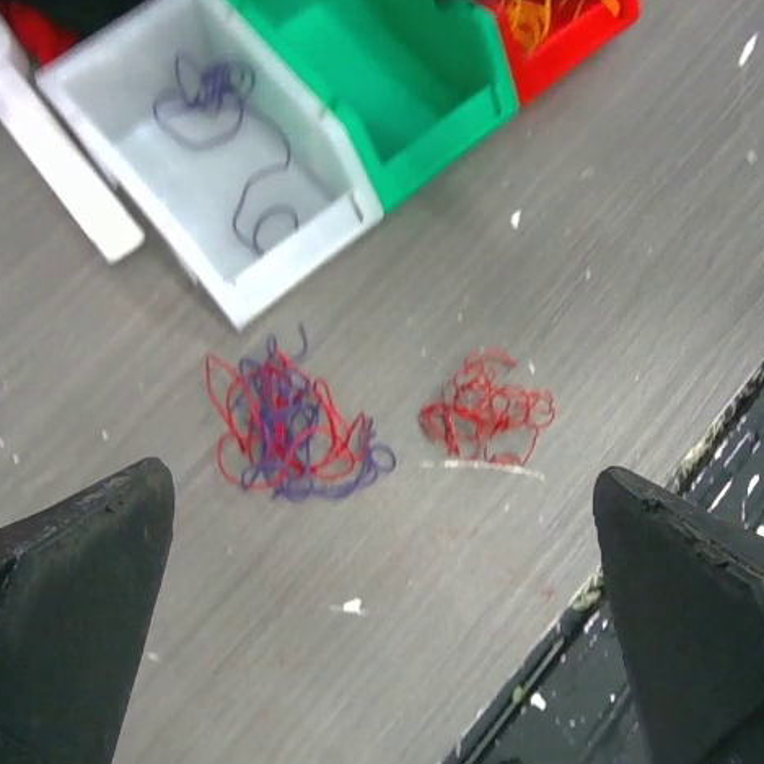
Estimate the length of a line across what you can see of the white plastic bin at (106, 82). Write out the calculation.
Physical size ≈ 12.0 cm
Opposite edges: (139, 206), (294, 74)
Apparent size = √((294 − 139)² + (206 − 74)²) = 204 px
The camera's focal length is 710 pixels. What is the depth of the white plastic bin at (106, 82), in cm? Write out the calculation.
Depth = focal length × physical size / apparent size = 710 × 12.0 / 204 = 41.8 cm
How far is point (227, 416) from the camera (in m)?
0.449
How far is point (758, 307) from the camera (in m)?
0.485
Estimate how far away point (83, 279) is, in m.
0.464
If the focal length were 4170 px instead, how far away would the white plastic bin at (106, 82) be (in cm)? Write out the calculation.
Depth = focal length × physical size / apparent size = 4170 × 12.0 / 204 = 245.3 cm
